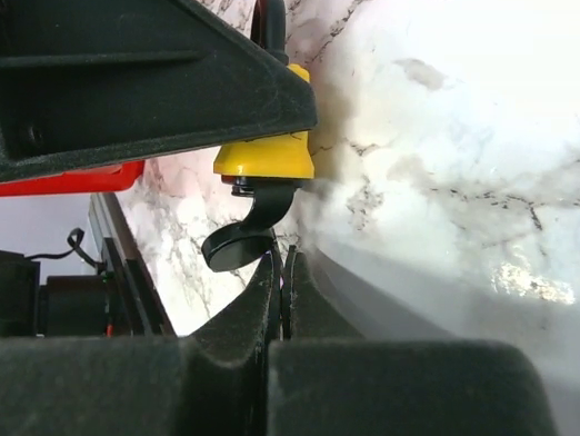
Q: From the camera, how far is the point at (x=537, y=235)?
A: Measured from the camera, the point at (x=537, y=235) is 0.086 metres away.
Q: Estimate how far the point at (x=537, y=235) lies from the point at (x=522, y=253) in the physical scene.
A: From the point at (x=522, y=253) to the point at (x=537, y=235) it is 0.005 metres.
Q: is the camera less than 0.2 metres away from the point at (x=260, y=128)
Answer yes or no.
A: Yes
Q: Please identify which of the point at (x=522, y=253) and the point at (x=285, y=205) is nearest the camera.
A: Between the point at (x=522, y=253) and the point at (x=285, y=205), the one that comes first in depth is the point at (x=522, y=253).
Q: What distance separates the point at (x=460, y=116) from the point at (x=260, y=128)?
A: The vector from the point at (x=460, y=116) to the point at (x=260, y=128) has a length of 0.052 metres.
